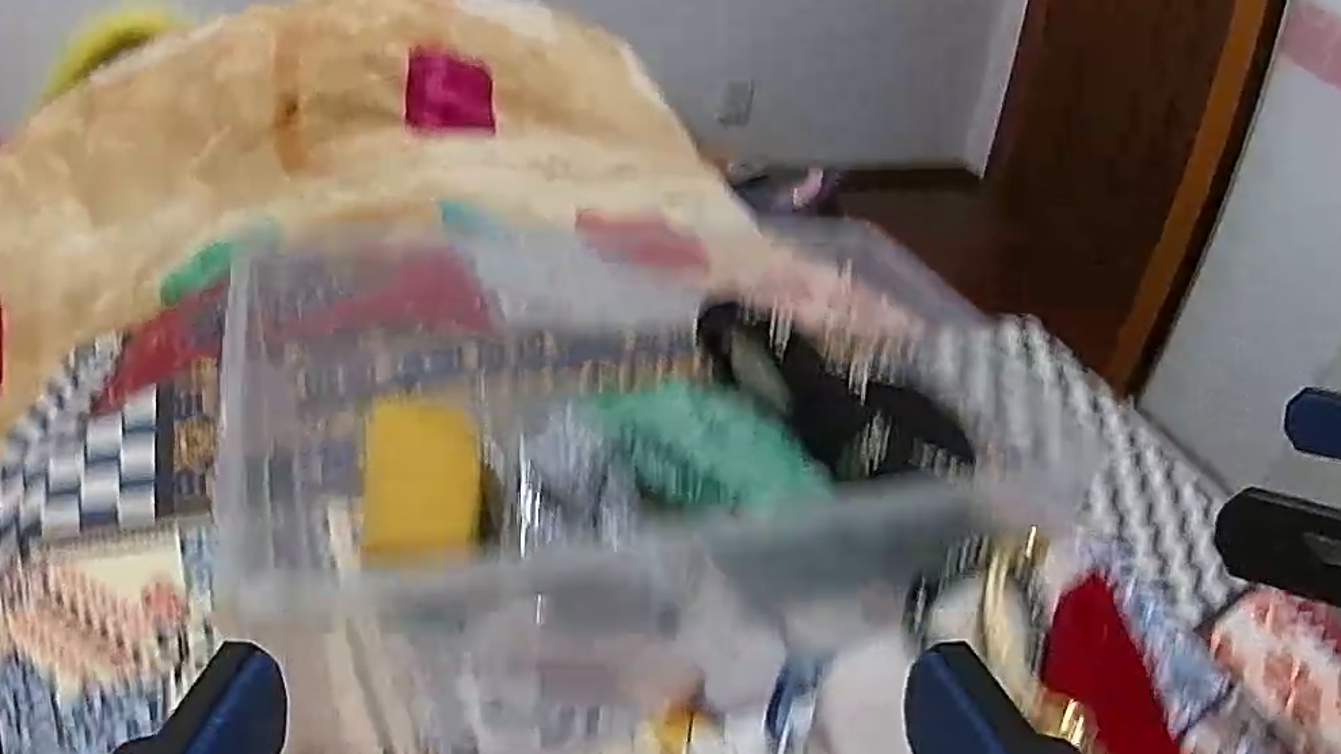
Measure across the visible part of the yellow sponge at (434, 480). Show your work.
Real size ≈ 3.5 cm
Edges: (363, 479), (480, 481)
Apparent size = √((480 - 363)² + (481 - 479)²) = 117 px
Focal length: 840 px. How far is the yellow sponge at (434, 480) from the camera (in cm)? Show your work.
Distance from the camera = focal length · real size / apparent size = 840 · 3.5 / 117 = 25.1 cm
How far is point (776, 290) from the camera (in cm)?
35.5
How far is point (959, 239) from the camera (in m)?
2.007
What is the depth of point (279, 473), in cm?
28.2
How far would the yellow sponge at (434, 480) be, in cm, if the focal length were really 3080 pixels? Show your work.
Distance from the camera = focal length · real size / apparent size = 3080 · 3.5 / 117 = 92.1 cm
